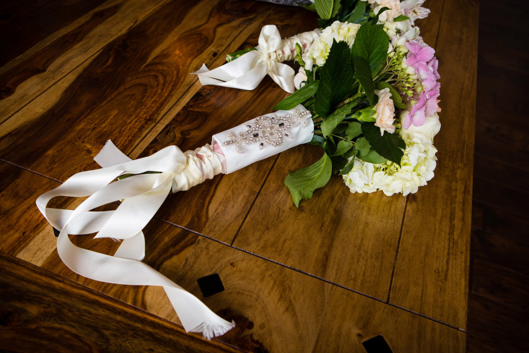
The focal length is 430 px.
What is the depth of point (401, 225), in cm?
53.0
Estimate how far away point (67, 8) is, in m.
0.720
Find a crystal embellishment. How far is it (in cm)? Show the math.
Location: (268, 130)
Edges: (223, 145), (310, 114)
Apparent size = √((310 - 223)² + (145 - 114)²) = 92 px
Physical size ≈ 11.5 cm
Distance from the camera = focal length × physical size / apparent size = 430 × 11.5 / 92 = 53.8 cm
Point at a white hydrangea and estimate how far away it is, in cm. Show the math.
Location: (393, 172)
Edges: (349, 187), (435, 154)
Apparent size = √((435 - 349)² + (187 - 154)²) = 92 px
Physical size ≈ 11.0 cm
Distance from the camera = focal length × physical size / apparent size = 430 × 11.0 / 92 = 51.4 cm
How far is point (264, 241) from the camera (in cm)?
49.2
